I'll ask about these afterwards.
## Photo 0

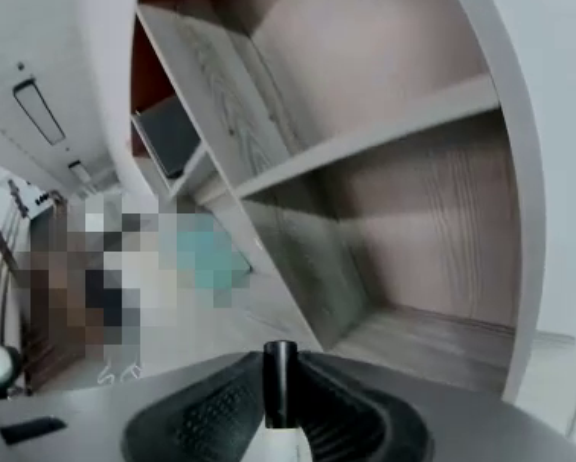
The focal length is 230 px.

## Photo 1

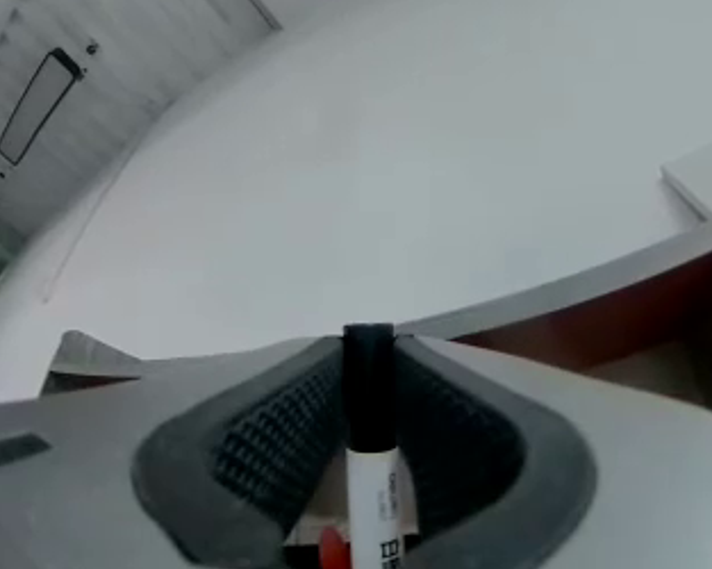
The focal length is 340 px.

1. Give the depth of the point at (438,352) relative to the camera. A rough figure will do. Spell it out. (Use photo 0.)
twenty-four centimetres
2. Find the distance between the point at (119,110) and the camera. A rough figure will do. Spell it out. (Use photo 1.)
one hundred seventy-one centimetres
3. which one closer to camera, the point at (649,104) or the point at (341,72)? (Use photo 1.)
the point at (649,104)
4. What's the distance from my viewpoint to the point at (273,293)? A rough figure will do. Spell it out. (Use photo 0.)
fifty-eight centimetres
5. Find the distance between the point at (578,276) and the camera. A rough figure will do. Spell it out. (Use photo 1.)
twelve centimetres
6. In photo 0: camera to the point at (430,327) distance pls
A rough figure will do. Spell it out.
twenty-eight centimetres
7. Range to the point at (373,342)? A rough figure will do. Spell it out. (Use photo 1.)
twelve centimetres
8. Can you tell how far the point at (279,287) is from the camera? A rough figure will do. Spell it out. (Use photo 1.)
forty-one centimetres
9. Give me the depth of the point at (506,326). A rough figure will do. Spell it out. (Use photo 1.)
thirteen centimetres
